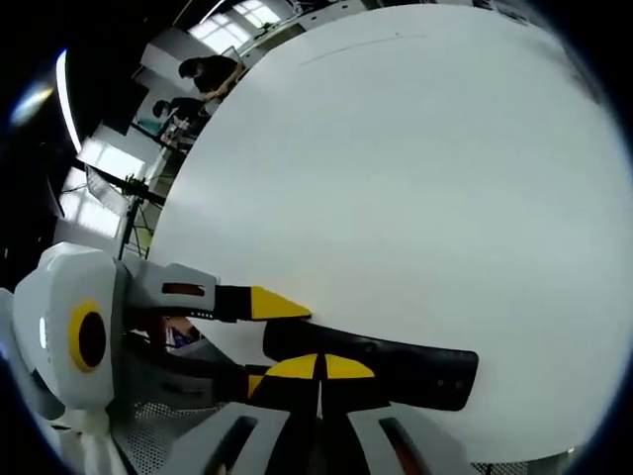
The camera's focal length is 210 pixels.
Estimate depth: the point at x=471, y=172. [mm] 115 millimetres
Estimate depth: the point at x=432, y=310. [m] 0.111 metres
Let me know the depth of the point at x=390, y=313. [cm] 12.5 centimetres
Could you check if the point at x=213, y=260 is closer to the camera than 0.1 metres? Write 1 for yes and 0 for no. 0
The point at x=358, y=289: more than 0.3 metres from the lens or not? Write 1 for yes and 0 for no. 0
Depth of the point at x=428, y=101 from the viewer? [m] 0.147 metres
